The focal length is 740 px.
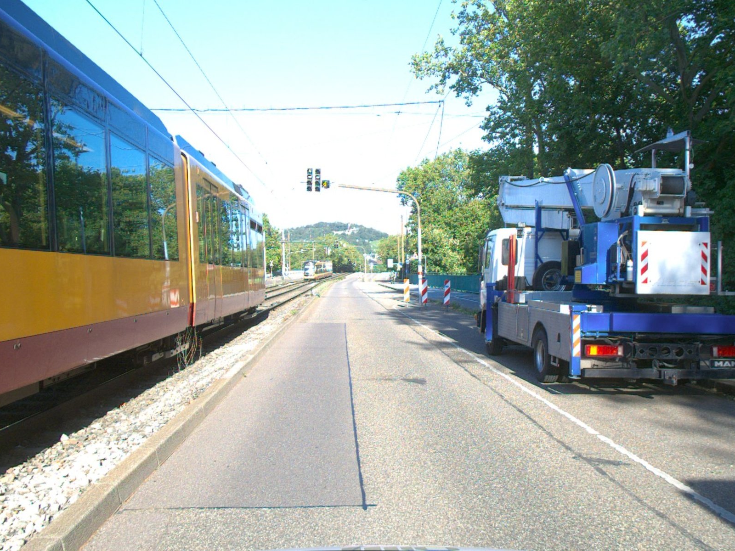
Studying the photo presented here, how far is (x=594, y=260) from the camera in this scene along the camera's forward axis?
32.6ft

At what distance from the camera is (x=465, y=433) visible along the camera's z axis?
23.8ft

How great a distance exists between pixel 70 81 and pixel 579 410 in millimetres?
6357

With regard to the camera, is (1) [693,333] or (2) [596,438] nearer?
(2) [596,438]

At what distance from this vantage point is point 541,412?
331 inches

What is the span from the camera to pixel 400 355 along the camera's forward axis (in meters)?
14.0

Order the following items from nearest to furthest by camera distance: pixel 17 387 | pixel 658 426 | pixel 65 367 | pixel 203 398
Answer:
pixel 17 387
pixel 65 367
pixel 658 426
pixel 203 398

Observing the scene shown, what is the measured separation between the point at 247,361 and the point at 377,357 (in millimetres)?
2761

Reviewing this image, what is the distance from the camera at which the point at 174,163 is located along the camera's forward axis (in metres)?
11.0

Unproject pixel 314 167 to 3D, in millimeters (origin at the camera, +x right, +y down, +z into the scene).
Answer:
(-2581, -5045, 36342)

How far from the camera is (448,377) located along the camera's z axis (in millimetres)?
11175

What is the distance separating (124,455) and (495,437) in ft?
11.0

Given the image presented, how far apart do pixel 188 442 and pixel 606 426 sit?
420 cm

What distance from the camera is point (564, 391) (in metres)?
9.91

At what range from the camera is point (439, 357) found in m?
13.6

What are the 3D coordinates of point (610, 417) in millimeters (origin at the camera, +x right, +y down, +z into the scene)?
(2690, 1497, 8227)

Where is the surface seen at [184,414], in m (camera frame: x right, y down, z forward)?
(-1.80, 1.31, 7.29)

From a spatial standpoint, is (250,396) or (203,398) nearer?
(203,398)

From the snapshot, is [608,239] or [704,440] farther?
[608,239]

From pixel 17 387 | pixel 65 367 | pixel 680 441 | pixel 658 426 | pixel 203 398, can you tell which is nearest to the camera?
pixel 17 387

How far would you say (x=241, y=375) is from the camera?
423 inches

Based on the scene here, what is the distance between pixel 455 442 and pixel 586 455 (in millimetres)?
1177

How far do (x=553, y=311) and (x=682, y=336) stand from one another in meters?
1.71
